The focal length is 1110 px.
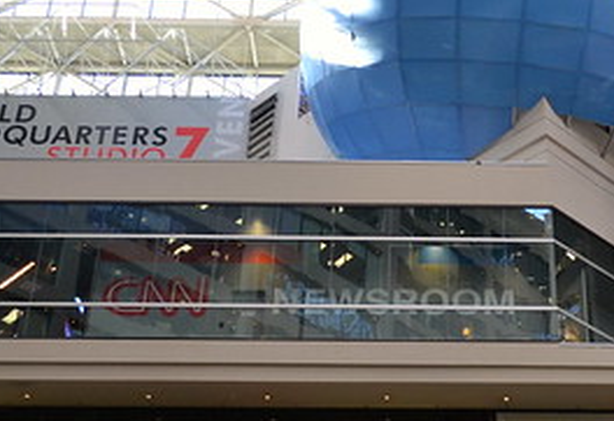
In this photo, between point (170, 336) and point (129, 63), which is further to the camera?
point (129, 63)

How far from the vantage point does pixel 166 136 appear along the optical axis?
1171 inches

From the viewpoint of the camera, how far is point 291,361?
875 inches

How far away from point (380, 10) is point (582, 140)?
5413 mm

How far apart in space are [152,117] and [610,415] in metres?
14.3

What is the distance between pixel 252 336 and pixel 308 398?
182 centimetres

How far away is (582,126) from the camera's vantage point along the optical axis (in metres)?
24.5

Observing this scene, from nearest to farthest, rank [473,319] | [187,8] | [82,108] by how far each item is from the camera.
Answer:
[473,319], [82,108], [187,8]

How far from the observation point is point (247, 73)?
62053mm

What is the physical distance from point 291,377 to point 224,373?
135 cm

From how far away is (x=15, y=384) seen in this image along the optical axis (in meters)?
23.3

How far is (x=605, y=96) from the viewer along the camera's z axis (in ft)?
78.7

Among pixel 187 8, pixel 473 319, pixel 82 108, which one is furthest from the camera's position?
pixel 187 8

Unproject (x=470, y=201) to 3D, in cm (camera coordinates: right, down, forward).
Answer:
(353, -21, 2375)

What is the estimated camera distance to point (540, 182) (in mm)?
23461

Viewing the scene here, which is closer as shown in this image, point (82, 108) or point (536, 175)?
point (536, 175)

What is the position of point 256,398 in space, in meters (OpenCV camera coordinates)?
(-1.03, 3.94, 23.34)

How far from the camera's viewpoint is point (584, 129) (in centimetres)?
2457

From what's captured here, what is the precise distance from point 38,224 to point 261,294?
538cm

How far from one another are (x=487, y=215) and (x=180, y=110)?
9850 millimetres

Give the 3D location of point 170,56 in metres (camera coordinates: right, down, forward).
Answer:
(-7.10, -8.10, 61.15)

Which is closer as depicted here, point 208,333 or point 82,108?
point 208,333

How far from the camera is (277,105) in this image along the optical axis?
31822 mm
